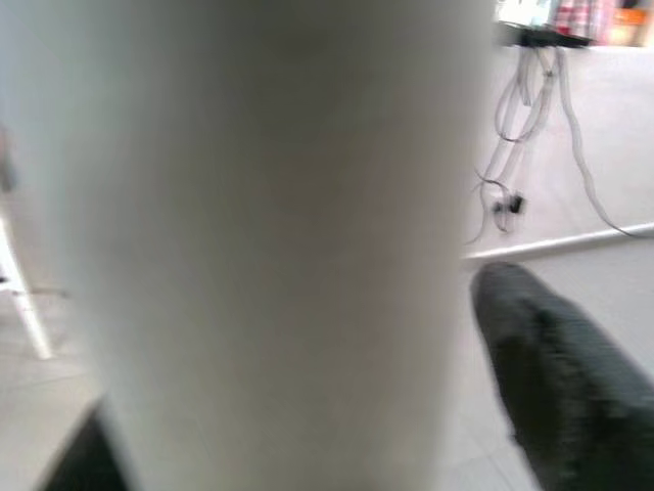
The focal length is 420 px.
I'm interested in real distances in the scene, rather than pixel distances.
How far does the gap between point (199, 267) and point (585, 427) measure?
0.065m

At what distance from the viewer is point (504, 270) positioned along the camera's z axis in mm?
85

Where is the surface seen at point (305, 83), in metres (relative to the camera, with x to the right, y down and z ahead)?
(-0.004, -0.026, 0.070)

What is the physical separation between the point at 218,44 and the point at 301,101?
0.056 ft

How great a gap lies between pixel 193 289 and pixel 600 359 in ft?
0.219

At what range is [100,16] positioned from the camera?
0.073 meters

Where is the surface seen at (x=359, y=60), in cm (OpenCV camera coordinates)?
(0.5, -3.1, 7.2)

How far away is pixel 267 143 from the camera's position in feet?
0.231

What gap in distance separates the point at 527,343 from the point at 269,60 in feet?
0.208

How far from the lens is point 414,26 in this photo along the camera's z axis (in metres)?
0.078

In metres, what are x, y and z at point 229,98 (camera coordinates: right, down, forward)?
(-0.017, -0.024, 0.070)

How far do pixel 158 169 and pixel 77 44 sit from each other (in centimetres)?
2.8

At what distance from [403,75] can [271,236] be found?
39mm

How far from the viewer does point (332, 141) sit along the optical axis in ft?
0.236

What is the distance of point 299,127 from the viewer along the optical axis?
0.070 metres

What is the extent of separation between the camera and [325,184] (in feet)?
0.237

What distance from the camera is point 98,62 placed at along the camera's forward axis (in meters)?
0.073

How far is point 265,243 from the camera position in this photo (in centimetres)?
7.1
